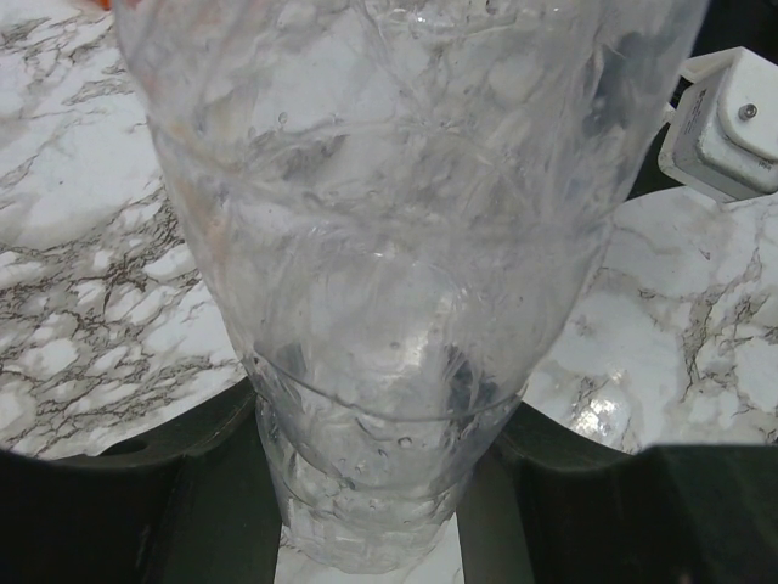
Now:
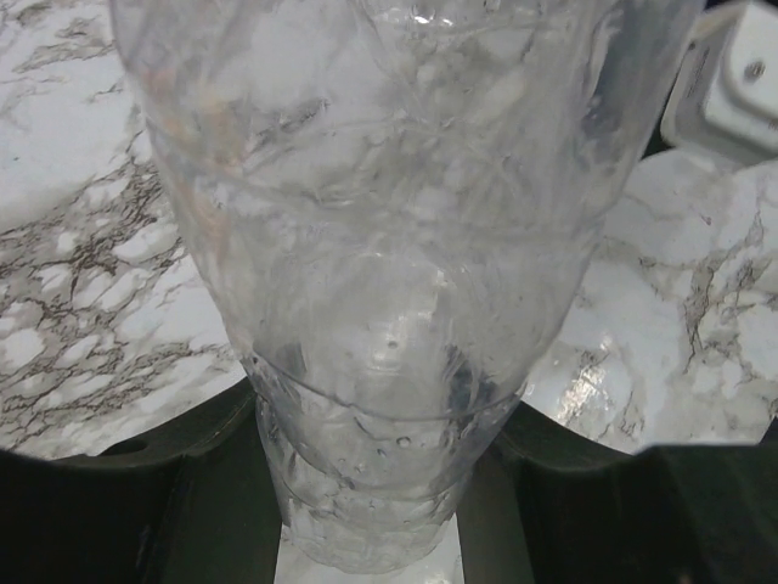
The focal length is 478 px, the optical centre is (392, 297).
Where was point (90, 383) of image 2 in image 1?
[117, 391]
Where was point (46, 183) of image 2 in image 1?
[86, 205]
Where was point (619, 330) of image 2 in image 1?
[618, 358]
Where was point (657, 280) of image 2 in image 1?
[656, 311]
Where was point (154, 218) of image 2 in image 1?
[183, 240]
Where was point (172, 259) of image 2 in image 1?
[197, 278]
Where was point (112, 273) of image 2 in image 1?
[142, 289]
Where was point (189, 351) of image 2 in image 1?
[209, 364]
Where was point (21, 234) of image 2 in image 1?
[61, 251]
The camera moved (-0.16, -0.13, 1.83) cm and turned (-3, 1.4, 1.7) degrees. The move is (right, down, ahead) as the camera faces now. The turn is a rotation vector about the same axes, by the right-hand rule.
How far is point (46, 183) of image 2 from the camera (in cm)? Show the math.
Match in image 1: (86, 205)
Lens distortion: small
With the camera's turn undone = (86, 205) rotated by (3, -1.4, -1.7) degrees = (63, 187)
Parallax in x = 63 - 46 = 17 px
Pixels from centre = 63 - 392 = -329 px
Depth = (focal length * move right - pixels from centre * move ahead) / parallax = (478 * (-0.16) - (-329) * 1.83) / 17 = (-76.48 - (-602.07)) / 17 = 525.59 / 17 = 30.9 cm
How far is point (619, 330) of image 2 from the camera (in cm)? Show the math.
Match in image 1: (618, 358)
Lens distortion: small
With the camera's turn undone = (618, 358) rotated by (3, -1.4, -1.7) degrees = (604, 326)
Parallax in x = 604 - 619 = -15 px
Pixels from centre = 604 - 392 = 212 px
Depth = (focal length * move right - pixels from centre * move ahead) / parallax = (478 * (-0.16) - 212 * 1.83) / (-15) = (-76.48 - 387.96) / (-15) = -464.44 / (-15) = 31.0 cm
